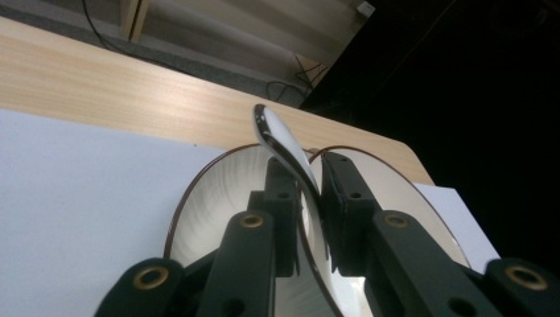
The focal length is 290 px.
> Which sits in front relative to the camera, the surface at (27, 175) or the surface at (242, 52)?
It looks like the surface at (27, 175) is nearer.
> Camera-to-surface at (365, 256) range?
80 mm or so.
> Compute the depth of the surface at (182, 40) in camera coordinates.
Roughly 1514 mm.
> I'd like to know which is nearer the camera: the surface at (375, 148) or the surface at (231, 246).
I'd say the surface at (231, 246).
> What depth would a depth sensor at the camera report for the surface at (383, 239)?
That's 65 mm.
> Please compute the straight-line distance between the surface at (231, 246) and the surface at (365, 256).
Looks like 39 mm.
